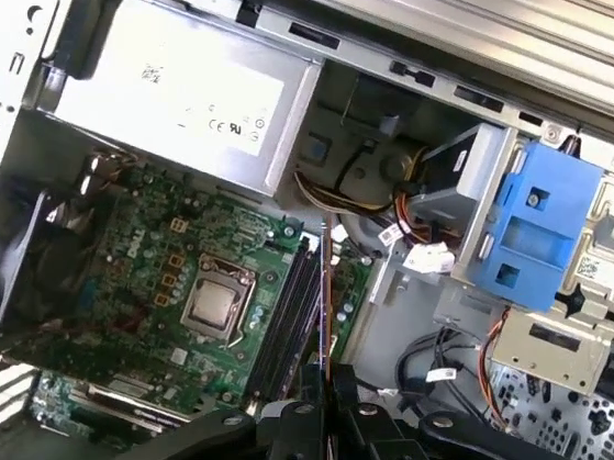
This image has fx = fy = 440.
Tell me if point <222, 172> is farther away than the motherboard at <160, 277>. no
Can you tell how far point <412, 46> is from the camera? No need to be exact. roughly 227 millimeters
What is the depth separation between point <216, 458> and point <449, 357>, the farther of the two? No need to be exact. roughly 305 millimeters
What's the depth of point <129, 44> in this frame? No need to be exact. roughly 236 millimeters
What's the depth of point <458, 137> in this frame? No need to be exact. roughly 271 millimeters
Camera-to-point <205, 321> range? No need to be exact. roughly 375 millimeters
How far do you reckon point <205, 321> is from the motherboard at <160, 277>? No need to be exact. roughly 56 millimeters
